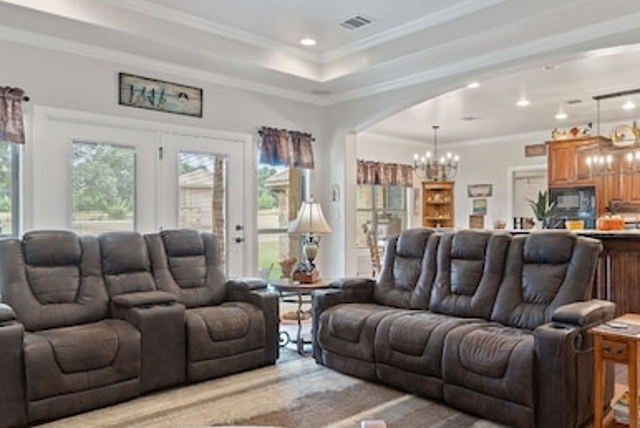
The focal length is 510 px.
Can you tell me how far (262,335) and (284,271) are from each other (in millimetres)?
958

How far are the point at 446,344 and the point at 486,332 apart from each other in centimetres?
26

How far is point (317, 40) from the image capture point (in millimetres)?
5217

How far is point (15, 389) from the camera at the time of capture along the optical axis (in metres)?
3.10

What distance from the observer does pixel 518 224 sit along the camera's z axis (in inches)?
344

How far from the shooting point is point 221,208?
18.7 feet

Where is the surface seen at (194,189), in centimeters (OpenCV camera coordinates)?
(-126, -25, 557)

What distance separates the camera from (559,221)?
803cm

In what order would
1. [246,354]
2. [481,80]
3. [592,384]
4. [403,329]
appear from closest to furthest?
[592,384] → [403,329] → [246,354] → [481,80]

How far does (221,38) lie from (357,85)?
1570 mm

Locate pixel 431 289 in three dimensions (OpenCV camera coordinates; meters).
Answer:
(0.88, 0.59, 3.90)

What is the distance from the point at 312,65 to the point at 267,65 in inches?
22.9

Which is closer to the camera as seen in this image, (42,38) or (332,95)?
(42,38)

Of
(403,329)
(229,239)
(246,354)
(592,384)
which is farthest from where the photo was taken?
(229,239)

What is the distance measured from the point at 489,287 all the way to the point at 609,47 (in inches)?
83.6

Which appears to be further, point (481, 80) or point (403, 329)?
point (481, 80)

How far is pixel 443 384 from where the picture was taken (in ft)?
10.2

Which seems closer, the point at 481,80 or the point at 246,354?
the point at 246,354

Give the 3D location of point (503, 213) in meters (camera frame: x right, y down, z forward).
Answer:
(3.54, -0.02, 9.51)

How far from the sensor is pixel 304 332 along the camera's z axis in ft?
17.4

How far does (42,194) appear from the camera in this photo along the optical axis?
471cm

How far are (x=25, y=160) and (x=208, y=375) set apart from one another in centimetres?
240

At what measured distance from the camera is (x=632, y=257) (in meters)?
4.13
